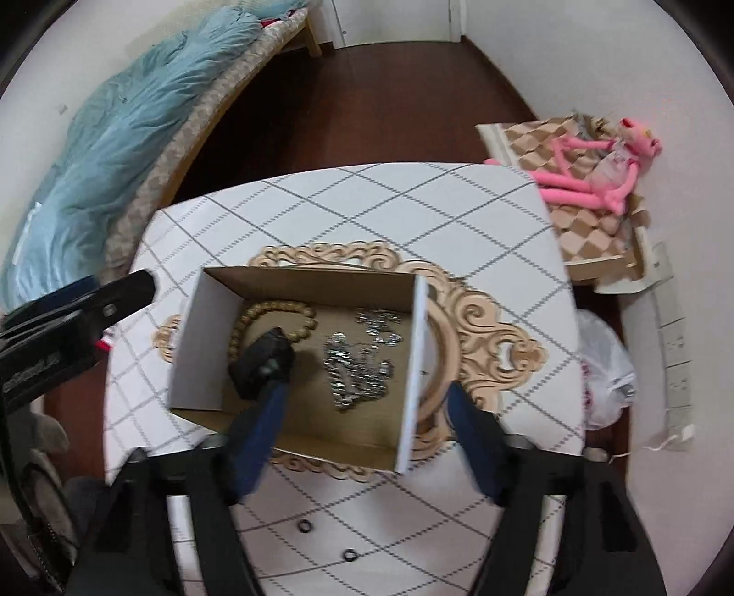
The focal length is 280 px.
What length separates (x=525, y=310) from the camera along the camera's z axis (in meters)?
0.225

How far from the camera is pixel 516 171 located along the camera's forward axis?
276 mm

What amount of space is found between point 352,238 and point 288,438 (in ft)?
0.636

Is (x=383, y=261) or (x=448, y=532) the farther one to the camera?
(x=383, y=261)

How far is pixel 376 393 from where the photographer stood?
0.223 m

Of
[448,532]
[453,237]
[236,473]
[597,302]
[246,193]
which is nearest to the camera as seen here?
[236,473]

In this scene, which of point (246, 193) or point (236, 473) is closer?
point (236, 473)

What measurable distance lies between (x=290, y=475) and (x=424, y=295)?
7.42 inches

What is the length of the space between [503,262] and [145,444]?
44.9 centimetres

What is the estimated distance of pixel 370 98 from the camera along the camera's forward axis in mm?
1085

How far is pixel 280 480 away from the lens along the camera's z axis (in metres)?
0.211

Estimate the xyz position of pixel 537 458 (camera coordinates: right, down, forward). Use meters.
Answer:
(0.052, 0.044, 0.065)

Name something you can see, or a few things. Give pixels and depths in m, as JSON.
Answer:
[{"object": "cardboard box", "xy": [412, 367], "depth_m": 0.156}, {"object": "tabletop", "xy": [367, 206], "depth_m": 0.286}]

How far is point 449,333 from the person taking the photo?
0.759ft

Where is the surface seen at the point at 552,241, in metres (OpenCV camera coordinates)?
(0.195, -0.073, 0.241)

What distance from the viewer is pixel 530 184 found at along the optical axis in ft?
0.876

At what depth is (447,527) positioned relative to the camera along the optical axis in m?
0.177

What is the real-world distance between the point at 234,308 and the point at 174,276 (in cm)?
13.8
